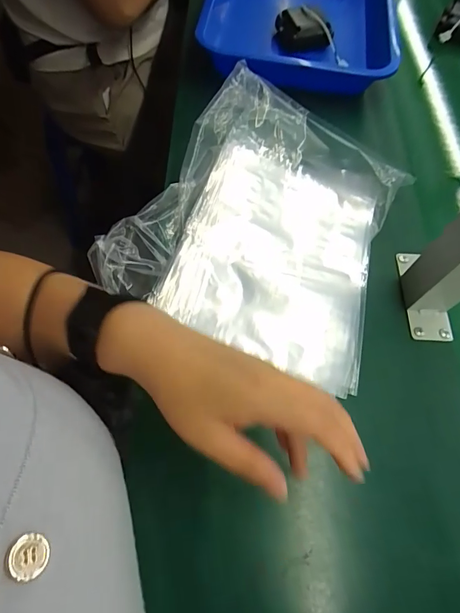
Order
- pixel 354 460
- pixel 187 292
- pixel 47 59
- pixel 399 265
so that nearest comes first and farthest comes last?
pixel 354 460 < pixel 187 292 < pixel 399 265 < pixel 47 59

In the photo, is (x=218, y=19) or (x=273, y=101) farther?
(x=218, y=19)

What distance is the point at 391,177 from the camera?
42.8cm

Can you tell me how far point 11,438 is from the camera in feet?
0.565

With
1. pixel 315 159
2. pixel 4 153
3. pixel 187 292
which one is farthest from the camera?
pixel 4 153

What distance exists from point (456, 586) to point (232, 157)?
18.44 inches

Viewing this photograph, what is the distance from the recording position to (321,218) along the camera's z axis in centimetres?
42.1

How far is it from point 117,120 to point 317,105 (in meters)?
0.428

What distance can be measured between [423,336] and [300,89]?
38.7cm

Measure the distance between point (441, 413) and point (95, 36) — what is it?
2.614 ft

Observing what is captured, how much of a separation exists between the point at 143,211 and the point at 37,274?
0.438ft

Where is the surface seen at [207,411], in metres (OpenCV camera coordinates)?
(-0.014, 0.061, 0.213)

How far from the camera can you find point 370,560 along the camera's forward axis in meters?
0.352

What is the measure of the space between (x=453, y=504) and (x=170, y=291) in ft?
1.107

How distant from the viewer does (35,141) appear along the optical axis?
3.798 feet

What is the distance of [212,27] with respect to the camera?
0.633 m

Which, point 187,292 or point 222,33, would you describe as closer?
point 187,292

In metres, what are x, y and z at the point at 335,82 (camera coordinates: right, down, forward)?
(0.140, -0.302, 0.524)

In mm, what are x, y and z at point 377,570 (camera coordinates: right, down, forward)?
(136, 246, 346)

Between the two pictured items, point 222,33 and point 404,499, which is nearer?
point 404,499

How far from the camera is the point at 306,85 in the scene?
20.98 inches

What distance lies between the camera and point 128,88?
2.534 ft

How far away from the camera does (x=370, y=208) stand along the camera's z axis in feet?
1.428
